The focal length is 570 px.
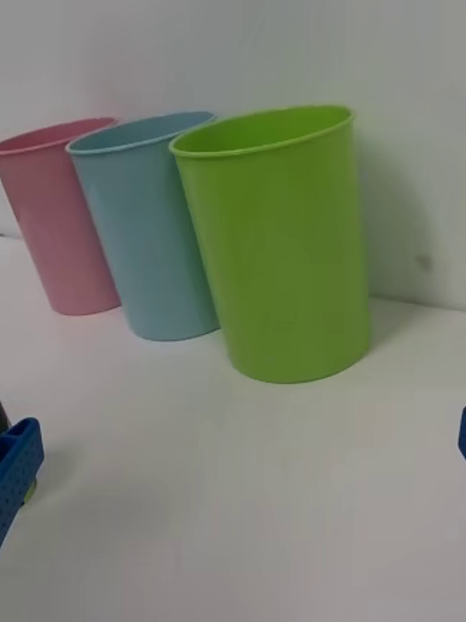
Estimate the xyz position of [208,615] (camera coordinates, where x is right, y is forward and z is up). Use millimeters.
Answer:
(-14, 345, -179)

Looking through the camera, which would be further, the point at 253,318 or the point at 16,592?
the point at 253,318

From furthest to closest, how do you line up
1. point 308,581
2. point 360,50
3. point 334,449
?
point 360,50 > point 334,449 > point 308,581

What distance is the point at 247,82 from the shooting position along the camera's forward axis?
0.595 m

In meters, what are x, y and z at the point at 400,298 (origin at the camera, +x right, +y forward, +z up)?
(0.184, 0.615, 0.014)

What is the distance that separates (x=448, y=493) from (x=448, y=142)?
30.3cm

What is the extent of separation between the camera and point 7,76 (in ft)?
2.815

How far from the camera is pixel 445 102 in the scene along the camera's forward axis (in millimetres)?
481

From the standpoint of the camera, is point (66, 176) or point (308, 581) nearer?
point (308, 581)

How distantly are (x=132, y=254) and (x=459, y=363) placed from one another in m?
0.335

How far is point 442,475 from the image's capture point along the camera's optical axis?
399 millimetres

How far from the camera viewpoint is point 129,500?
0.438 meters

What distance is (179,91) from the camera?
658mm

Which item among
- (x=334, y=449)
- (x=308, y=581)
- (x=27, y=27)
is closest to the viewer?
(x=308, y=581)

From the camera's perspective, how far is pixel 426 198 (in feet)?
1.766

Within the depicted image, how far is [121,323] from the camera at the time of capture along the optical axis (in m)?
0.701

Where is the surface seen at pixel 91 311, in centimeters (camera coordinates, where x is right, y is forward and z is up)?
(-18.3, 73.6, 0.0)

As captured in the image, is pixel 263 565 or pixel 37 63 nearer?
pixel 263 565

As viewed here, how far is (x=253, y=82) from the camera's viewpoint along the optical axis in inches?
23.21

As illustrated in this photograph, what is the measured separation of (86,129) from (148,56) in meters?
0.152

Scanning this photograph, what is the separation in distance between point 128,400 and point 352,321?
0.225 meters

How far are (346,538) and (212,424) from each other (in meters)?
0.162

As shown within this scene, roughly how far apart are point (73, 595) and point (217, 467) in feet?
0.432
